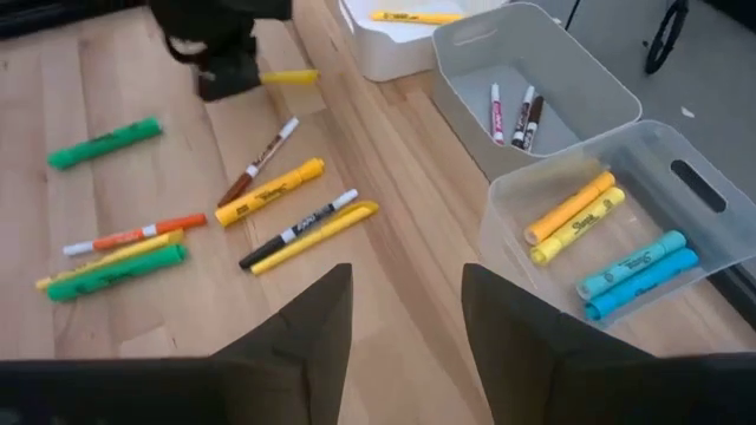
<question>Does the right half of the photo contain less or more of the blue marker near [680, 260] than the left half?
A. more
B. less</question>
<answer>A</answer>
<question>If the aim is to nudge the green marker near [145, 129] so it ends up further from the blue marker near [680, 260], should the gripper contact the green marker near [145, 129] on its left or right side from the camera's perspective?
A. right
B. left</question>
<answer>A</answer>
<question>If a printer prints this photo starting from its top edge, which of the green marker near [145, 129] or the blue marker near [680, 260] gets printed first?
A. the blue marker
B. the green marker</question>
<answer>B</answer>
